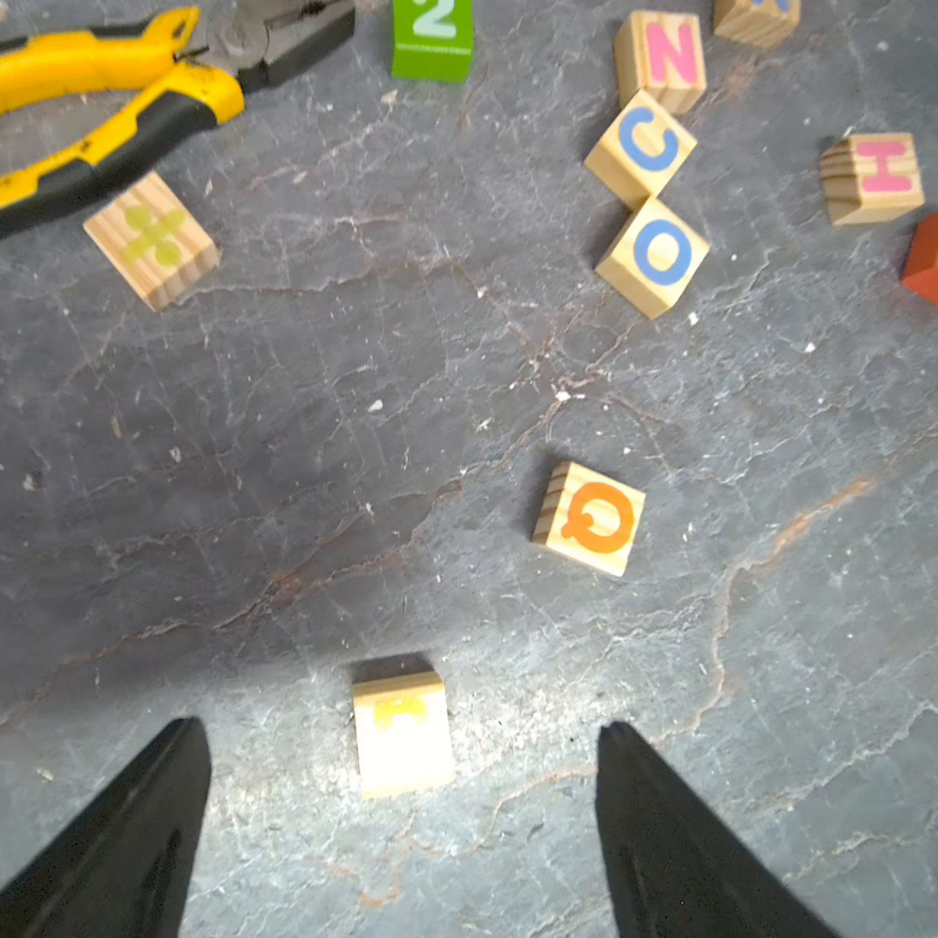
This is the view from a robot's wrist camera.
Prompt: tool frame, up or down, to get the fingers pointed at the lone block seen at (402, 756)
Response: down

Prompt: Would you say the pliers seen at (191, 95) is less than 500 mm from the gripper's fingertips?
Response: yes

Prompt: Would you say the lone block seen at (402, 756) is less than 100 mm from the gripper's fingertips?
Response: yes

